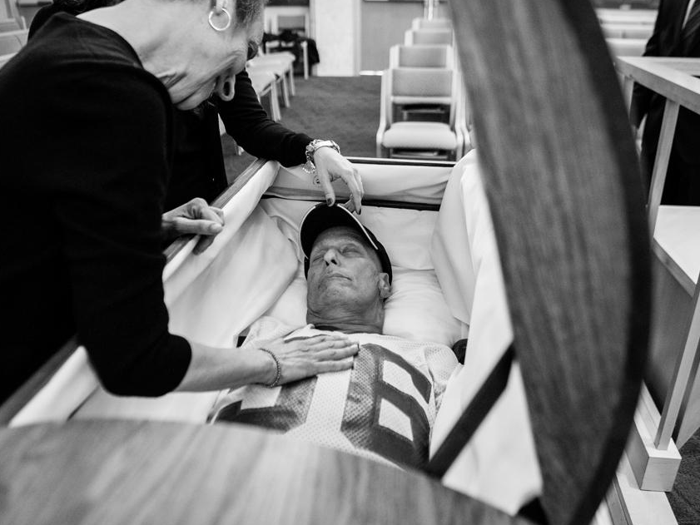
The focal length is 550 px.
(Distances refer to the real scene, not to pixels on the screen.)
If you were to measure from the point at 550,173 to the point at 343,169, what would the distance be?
5.29 feet

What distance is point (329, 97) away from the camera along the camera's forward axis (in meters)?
8.29

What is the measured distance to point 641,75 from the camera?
159cm

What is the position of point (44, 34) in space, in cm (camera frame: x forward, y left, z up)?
(74, 42, 31)

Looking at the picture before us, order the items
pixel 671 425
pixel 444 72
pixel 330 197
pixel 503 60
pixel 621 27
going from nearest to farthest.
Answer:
pixel 503 60, pixel 671 425, pixel 330 197, pixel 444 72, pixel 621 27

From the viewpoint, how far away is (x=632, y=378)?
24 centimetres

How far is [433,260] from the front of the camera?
2.09m

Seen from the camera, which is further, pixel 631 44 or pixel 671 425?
pixel 631 44

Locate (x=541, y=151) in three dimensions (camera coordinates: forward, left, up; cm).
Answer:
(24, -9, 5)

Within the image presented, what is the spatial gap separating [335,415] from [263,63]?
6.36m

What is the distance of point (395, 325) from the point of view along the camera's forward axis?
182 cm

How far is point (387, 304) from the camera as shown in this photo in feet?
6.47

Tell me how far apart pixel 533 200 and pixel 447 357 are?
142 centimetres

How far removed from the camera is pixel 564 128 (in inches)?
9.4

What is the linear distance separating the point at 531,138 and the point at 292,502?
216 mm

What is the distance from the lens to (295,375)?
1.19 metres

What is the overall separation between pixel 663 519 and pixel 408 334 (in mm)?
828

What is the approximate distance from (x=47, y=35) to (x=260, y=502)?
2.37 ft

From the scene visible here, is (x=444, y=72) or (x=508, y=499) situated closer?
(x=508, y=499)

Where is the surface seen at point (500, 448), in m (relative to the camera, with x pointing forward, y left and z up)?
(0.61, -0.17, -0.21)

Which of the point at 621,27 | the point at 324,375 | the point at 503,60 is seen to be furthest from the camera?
the point at 621,27

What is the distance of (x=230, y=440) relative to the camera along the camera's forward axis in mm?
320

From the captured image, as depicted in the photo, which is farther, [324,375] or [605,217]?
[324,375]
